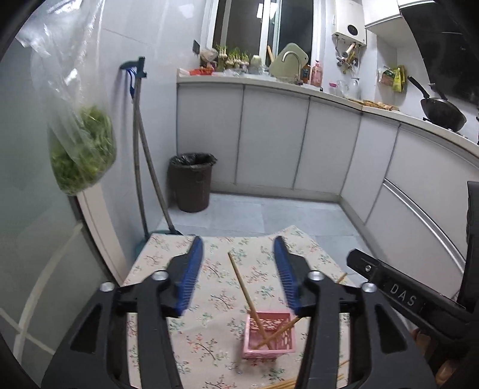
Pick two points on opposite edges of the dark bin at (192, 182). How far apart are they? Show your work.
Physical size ≈ 36.3 cm
Edges: (183, 211), (194, 153)
Size in pixels = √((194 − 183)² + (211 − 153)²) = 59 px
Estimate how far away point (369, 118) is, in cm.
87.9
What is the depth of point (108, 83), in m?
0.365
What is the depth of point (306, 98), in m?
0.948
